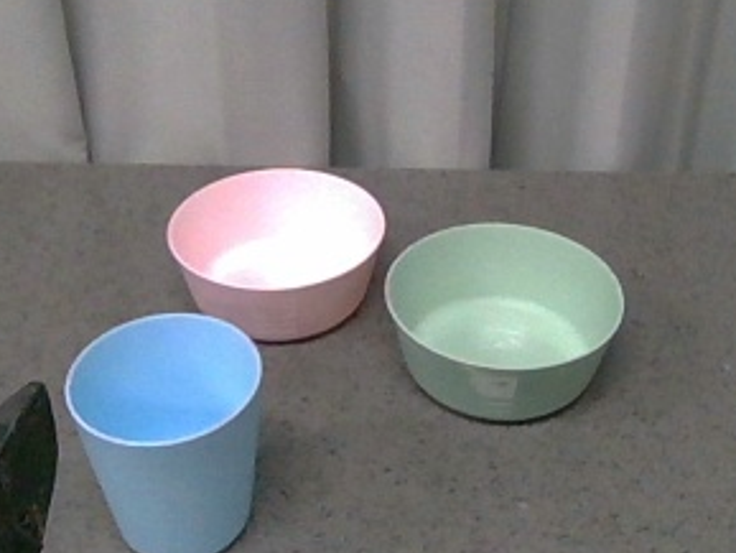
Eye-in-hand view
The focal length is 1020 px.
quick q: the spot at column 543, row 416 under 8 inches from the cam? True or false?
false
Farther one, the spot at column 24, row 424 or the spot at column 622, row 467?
the spot at column 622, row 467
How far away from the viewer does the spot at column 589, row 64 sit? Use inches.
~26.9 inches
